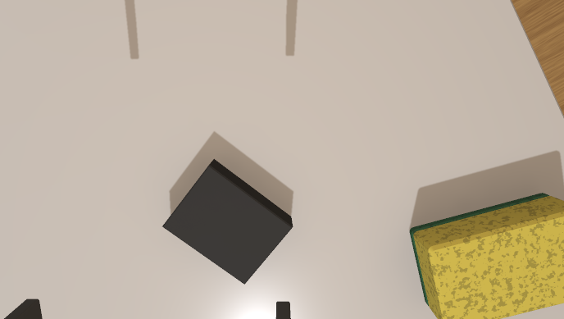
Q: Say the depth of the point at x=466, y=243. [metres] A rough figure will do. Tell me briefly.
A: Close to 0.21 m.
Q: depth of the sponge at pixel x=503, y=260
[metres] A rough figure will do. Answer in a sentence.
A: I'd say 0.22 m.
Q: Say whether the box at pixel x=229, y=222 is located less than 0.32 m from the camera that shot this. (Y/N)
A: Y.
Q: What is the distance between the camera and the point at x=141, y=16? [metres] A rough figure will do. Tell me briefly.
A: Estimated at 0.22 m.
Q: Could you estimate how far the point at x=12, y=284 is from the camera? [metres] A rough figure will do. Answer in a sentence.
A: Its depth is about 0.25 m.
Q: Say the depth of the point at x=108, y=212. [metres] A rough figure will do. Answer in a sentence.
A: Its depth is about 0.24 m.
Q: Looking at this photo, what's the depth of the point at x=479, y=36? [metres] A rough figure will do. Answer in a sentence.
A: It's about 0.22 m away.
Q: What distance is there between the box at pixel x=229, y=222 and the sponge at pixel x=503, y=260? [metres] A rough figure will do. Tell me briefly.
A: About 0.17 m, straight-line.
